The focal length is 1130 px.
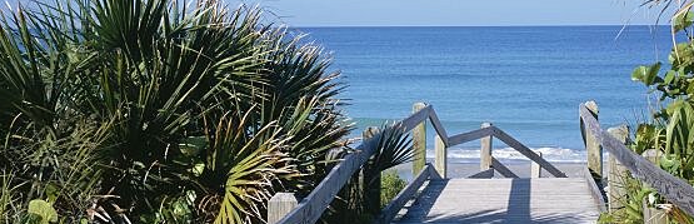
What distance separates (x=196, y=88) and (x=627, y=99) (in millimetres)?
46620

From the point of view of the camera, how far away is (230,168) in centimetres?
587

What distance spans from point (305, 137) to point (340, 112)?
1.01m

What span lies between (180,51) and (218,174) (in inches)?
28.8

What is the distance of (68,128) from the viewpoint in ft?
18.4

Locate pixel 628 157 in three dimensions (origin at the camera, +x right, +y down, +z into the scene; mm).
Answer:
(1749, 280, 6945)

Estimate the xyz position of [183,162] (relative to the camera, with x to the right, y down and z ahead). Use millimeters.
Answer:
(-837, 256, 5790)

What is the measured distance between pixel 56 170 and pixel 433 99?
165 feet

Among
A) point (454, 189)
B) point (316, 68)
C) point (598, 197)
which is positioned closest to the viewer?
point (316, 68)

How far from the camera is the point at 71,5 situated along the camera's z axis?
19.6ft

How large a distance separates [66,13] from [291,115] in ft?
4.42

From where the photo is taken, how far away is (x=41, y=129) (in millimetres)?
5641

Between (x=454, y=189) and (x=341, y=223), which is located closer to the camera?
(x=341, y=223)

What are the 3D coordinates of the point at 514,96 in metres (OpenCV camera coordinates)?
(8.06, -0.72, 53.94)

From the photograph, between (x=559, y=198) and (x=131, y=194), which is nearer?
(x=131, y=194)

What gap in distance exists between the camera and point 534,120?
4518 cm

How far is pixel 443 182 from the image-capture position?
491 inches

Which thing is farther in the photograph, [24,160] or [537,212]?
[537,212]

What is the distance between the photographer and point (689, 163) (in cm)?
662

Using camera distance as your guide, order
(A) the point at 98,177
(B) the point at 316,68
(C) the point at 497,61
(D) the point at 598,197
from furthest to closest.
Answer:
(C) the point at 497,61 → (D) the point at 598,197 → (B) the point at 316,68 → (A) the point at 98,177

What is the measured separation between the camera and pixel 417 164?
12.6 meters

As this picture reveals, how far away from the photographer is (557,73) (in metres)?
64.6

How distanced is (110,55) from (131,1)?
1.00 feet
